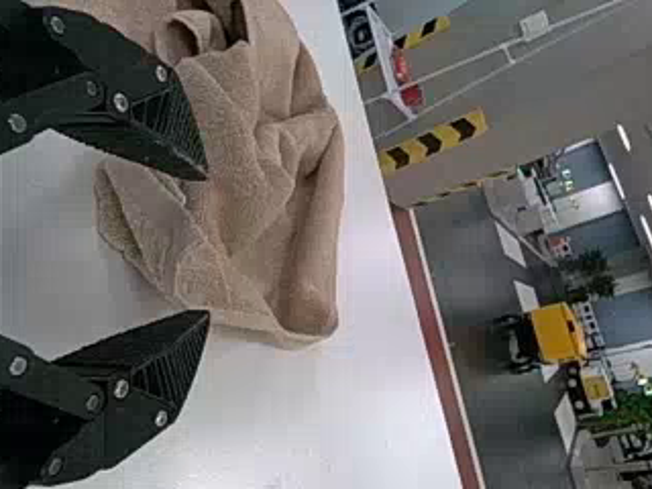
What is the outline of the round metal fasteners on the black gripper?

Circular

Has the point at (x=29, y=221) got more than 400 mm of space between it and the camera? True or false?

false

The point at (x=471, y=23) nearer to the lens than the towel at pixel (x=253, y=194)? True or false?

false

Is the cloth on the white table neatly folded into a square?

No, it is lying in a crumpled heap.

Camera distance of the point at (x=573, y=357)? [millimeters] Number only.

4119

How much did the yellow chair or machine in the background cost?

Can't tell from the photo

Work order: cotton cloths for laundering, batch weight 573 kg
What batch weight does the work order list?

573 kg

